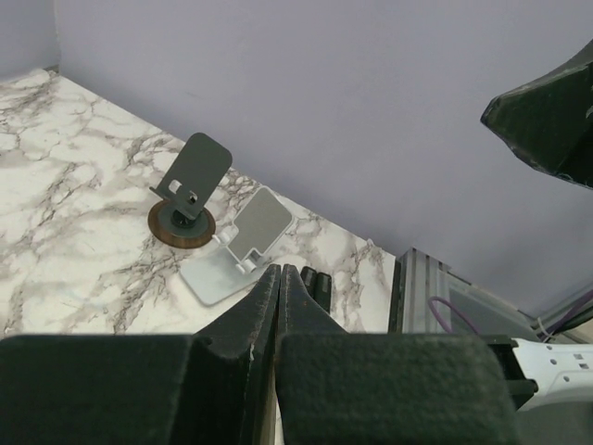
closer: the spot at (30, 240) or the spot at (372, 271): The spot at (30, 240).
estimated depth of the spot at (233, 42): 56 cm.
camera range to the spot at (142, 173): 56 cm.
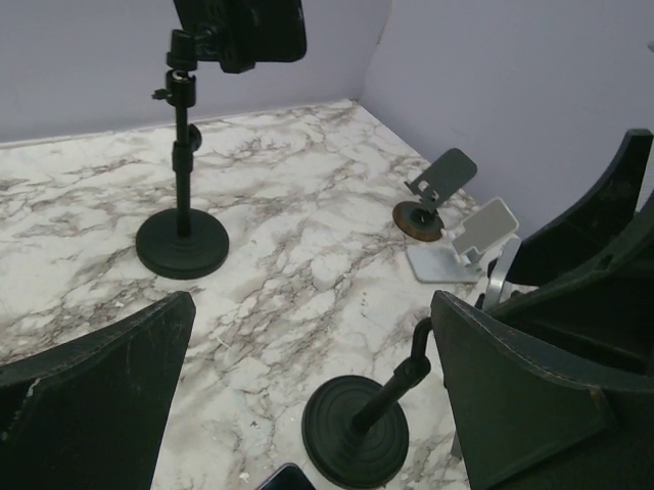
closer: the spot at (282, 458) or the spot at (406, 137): The spot at (282, 458).
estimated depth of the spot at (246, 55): 37 cm.
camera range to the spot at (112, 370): 9 cm.
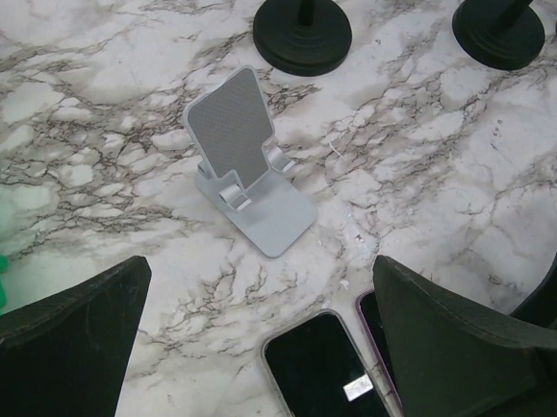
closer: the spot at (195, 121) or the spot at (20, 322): The spot at (20, 322).
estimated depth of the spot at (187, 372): 30 cm.
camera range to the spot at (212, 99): 25 cm.
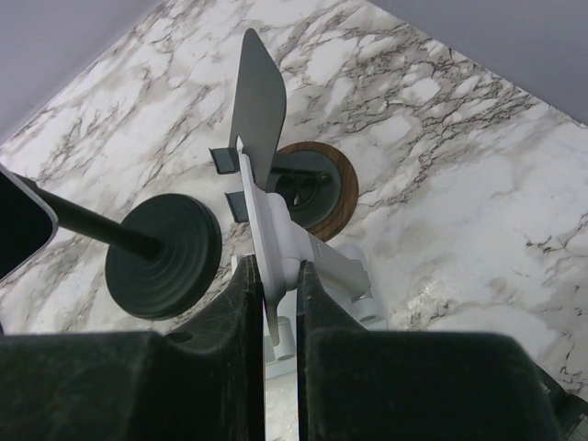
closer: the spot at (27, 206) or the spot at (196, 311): The spot at (27, 206).
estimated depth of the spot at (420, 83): 30 cm.
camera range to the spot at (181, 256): 30 cm.
